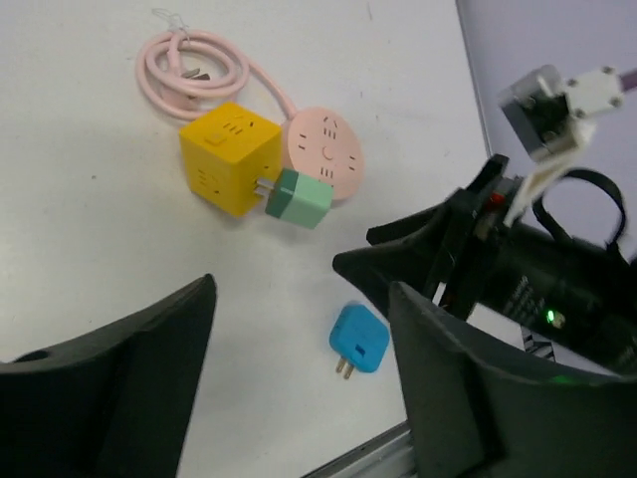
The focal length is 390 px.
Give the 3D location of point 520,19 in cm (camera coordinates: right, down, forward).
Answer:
(36.0, -39.4, 68.3)

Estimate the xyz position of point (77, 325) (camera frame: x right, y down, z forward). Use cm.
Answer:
(-16.9, 5.9, 27.2)

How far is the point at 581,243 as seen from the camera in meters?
0.217

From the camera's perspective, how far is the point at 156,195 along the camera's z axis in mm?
319

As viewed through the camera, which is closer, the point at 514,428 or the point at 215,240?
the point at 514,428

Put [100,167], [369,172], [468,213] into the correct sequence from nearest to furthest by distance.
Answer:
[468,213]
[100,167]
[369,172]

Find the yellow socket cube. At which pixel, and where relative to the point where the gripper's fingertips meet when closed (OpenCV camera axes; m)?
(227, 158), offset (-0.058, -0.077, 0.129)

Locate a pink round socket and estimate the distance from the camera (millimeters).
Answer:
[325, 151], 401 millimeters

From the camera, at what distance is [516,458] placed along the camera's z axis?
6.1 cm

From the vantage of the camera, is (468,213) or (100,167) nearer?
(468,213)

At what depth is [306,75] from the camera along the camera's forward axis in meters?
0.442

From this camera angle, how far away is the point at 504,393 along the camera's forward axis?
0.060 meters

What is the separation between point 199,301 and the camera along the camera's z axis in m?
0.132

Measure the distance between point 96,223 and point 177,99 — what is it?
0.119m

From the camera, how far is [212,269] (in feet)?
1.110

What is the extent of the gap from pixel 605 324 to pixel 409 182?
0.352 meters

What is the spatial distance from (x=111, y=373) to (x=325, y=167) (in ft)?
1.117

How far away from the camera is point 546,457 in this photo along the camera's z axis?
55 millimetres

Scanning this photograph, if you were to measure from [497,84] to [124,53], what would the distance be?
2.152ft
